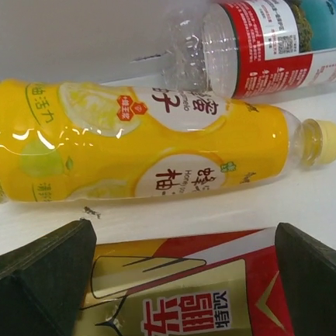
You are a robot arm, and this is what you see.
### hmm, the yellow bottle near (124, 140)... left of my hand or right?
left

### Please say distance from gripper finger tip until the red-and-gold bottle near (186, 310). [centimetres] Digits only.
4

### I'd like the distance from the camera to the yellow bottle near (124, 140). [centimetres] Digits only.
17

